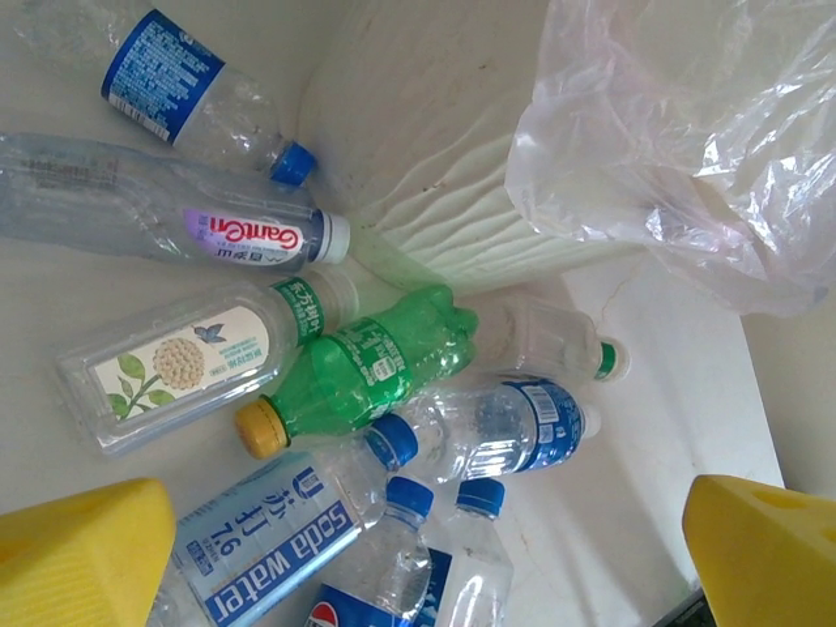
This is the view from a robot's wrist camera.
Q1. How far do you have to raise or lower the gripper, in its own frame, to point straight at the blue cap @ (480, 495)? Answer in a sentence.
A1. The TCP, moving up or down in gripper coordinates to center on the blue cap @ (480, 495), needs to go 18.1 cm down.

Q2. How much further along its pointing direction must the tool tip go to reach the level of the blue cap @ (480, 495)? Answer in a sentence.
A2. Counting only the direction the gripper points, the blue cap @ (480, 495) is ahead of the jaw tips by 18.1 cm.

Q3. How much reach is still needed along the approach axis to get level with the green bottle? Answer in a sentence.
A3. The along-axis distance from the fingertips to the green bottle works out to 17.1 cm.

